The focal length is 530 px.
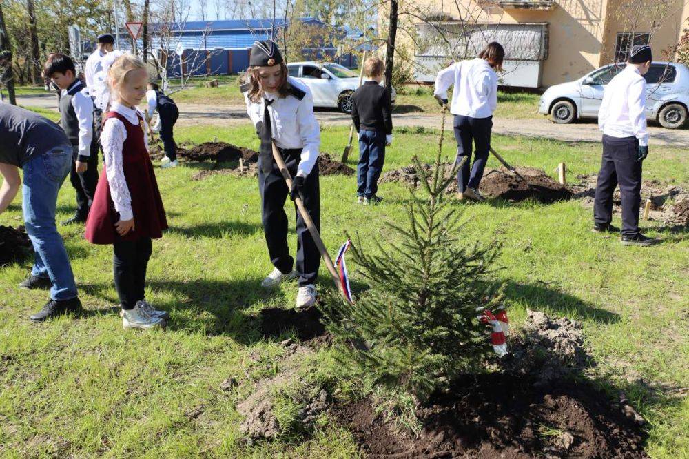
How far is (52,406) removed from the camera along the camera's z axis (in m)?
3.11

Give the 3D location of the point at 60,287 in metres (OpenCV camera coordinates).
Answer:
(-2.16, 0.44, 4.04)

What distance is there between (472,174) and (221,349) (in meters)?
4.42

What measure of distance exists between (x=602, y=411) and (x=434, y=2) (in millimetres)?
21686

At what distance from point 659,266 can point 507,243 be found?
1.39 metres

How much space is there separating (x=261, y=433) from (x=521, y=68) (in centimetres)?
2152

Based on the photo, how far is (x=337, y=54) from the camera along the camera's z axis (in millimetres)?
13352

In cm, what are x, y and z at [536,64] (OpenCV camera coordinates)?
(770, -662, 2127)

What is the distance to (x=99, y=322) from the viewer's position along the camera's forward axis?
13.2 feet

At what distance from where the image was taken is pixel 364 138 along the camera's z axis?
277 inches

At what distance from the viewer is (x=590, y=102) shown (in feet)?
50.0

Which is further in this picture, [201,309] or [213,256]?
[213,256]

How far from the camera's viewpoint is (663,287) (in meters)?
4.58

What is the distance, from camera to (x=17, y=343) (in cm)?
371

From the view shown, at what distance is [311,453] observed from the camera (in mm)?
2742

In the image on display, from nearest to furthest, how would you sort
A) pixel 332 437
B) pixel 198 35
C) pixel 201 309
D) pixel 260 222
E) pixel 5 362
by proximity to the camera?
1. pixel 332 437
2. pixel 5 362
3. pixel 201 309
4. pixel 260 222
5. pixel 198 35

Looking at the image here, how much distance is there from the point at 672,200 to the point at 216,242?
585 centimetres

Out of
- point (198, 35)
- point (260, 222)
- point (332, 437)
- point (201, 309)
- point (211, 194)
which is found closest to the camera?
point (332, 437)

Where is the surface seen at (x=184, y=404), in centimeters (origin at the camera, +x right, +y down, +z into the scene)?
(-94, 103, 312)

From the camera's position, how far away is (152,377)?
11.0ft

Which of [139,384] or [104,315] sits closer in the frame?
[139,384]

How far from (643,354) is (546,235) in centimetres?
231

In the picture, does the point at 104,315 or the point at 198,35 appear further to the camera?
the point at 198,35
